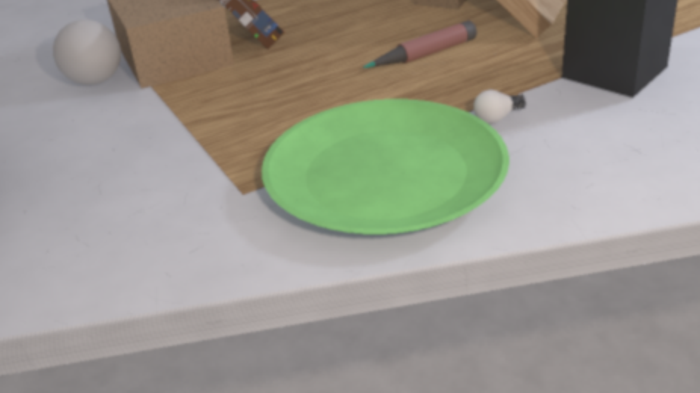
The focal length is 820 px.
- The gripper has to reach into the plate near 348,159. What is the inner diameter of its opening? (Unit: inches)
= 6
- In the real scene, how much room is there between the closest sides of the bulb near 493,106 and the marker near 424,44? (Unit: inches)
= 4
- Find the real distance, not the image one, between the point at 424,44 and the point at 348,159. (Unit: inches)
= 7
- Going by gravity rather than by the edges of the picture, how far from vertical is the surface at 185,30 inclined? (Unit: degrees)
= 0
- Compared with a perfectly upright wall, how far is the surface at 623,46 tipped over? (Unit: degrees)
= 0
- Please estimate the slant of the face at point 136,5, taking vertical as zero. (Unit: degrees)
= 90
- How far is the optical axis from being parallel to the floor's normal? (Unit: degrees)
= 55
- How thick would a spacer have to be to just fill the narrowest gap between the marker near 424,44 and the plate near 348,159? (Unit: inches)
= 3
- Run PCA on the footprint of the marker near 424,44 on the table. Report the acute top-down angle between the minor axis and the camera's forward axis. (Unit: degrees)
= 32
